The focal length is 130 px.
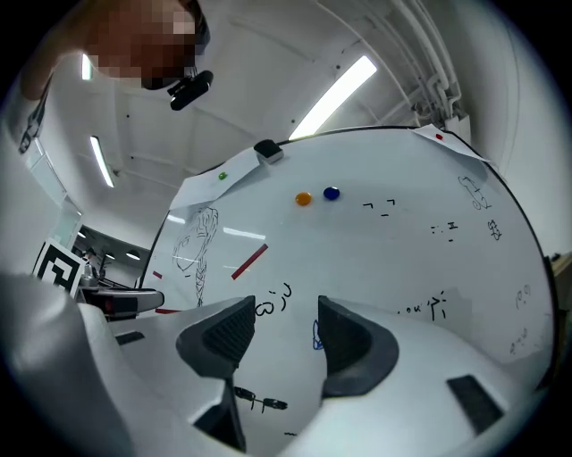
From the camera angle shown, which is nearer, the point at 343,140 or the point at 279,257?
the point at 279,257

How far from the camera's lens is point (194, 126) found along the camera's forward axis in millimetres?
1766

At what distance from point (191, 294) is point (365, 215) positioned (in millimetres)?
346

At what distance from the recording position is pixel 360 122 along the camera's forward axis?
1.680 m

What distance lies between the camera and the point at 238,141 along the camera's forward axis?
2.119 metres

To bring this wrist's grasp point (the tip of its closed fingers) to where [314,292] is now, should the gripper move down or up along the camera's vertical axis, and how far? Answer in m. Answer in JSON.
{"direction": "down", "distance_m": 0.029}

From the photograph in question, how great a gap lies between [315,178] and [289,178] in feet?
0.206

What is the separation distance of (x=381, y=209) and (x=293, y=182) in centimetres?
18.5

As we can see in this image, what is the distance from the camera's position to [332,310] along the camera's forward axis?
81 millimetres

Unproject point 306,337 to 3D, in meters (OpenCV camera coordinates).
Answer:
(0.026, 0.133, 0.140)

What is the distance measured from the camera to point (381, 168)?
0.804ft

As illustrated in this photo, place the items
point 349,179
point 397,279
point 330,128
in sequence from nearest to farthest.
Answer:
point 397,279
point 349,179
point 330,128

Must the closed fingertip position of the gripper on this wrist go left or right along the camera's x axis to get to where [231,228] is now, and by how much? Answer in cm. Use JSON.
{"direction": "left", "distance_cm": 10.5}

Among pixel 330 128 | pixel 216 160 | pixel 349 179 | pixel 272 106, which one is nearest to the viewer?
pixel 349 179

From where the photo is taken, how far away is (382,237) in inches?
6.93

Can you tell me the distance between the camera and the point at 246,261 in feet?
0.724

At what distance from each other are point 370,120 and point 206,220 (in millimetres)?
2700

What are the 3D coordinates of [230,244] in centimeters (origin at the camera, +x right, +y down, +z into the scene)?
(-10.7, 2.6, 25.1)

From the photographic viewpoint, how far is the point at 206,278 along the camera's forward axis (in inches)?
8.84

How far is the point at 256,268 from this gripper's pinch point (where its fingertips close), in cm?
11.1

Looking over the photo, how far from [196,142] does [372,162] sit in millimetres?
3030

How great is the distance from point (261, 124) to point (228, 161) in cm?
208.1

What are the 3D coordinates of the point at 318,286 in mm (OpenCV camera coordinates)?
(44, 75, 170)

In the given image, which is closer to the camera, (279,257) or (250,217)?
(279,257)

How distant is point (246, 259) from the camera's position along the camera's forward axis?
0.733 feet

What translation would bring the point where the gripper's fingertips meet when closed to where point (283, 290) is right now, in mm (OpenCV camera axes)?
(5, 31, 74)

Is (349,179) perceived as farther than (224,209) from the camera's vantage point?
No
